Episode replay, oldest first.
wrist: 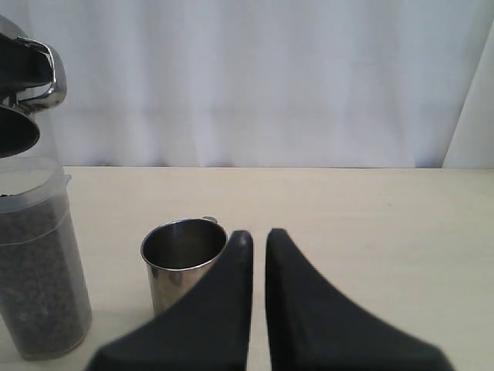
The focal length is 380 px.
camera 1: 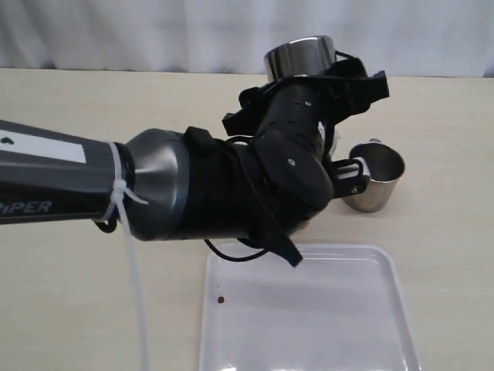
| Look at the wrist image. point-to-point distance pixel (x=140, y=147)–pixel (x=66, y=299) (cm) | 44.9 |
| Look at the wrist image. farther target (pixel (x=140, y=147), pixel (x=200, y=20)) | pixel (x=140, y=147) |
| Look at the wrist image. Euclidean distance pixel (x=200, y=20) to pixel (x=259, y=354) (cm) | 51.8 |
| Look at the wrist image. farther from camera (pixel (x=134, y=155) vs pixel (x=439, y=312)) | pixel (x=134, y=155) |
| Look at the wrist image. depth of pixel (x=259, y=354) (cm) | 36.1 |
